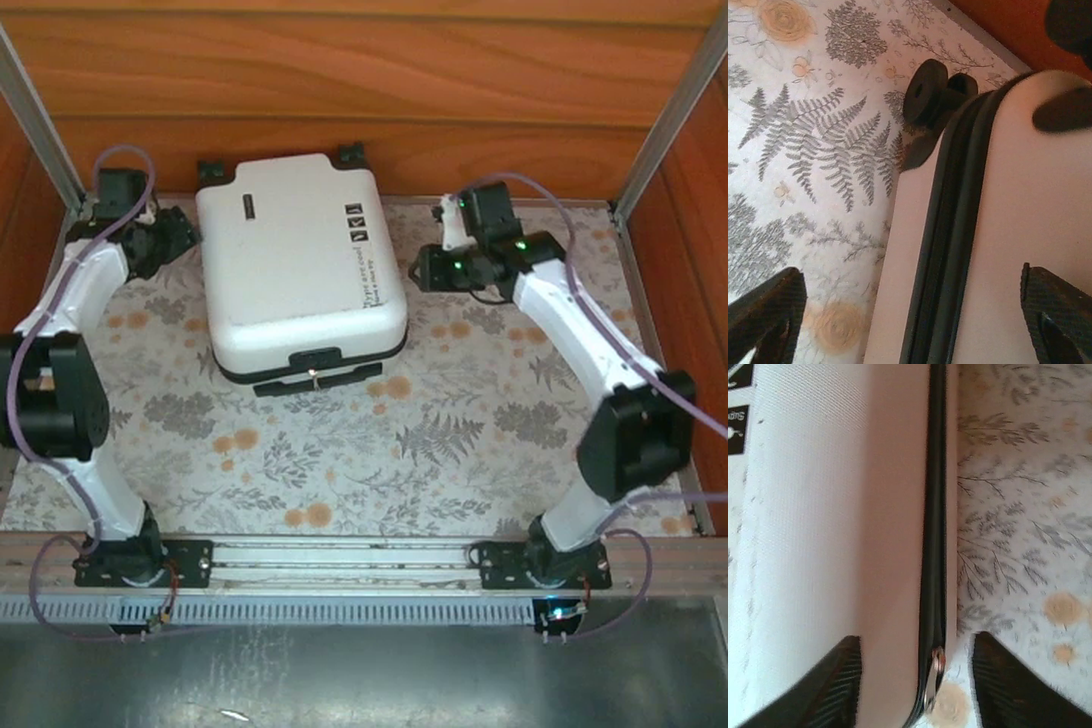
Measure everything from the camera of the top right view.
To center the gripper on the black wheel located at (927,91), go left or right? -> right
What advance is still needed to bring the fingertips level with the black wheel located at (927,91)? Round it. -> 18 centimeters
